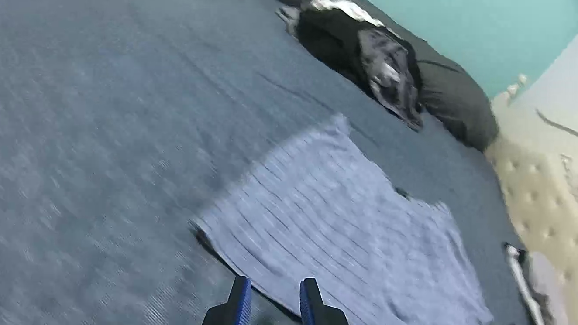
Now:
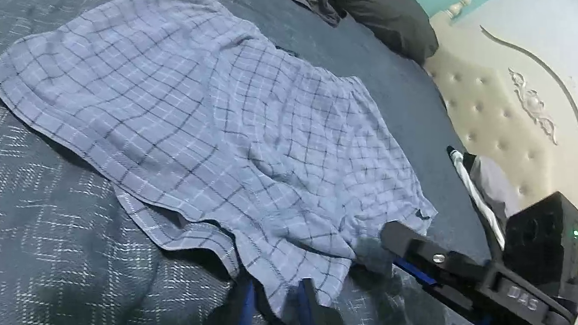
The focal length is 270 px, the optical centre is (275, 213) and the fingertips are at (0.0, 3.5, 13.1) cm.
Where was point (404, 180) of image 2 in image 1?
[473, 297]
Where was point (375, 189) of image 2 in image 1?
[454, 310]
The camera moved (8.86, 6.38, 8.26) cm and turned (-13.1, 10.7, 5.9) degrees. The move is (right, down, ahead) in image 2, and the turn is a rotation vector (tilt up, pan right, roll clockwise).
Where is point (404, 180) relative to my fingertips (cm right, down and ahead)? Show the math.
Match in image 1: (473, 297)
Lens distortion: too large to triangulate
Depth by eye ≈ 30.9 cm
Right of the camera ≈ 16.2 cm
Down from the camera ≈ -4.1 cm
From the fingertips = (right, down, depth) - fingertips = (16.2, -4.1, 30.9) - (0.0, 3.5, 13.1) = (16.2, -7.6, 17.8) cm
Between the fingers? no
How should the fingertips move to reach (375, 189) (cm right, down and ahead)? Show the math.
Match in image 1: (454, 310)
Lens distortion: too large to triangulate
Depth by eye ≈ 26.0 cm
Right of the camera ≈ 10.2 cm
Down from the camera ≈ -2.4 cm
From the fingertips = (right, down, depth) - fingertips = (10.2, -2.4, 26.0) - (0.0, 3.5, 13.1) = (10.2, -5.9, 12.9) cm
Between the fingers? no
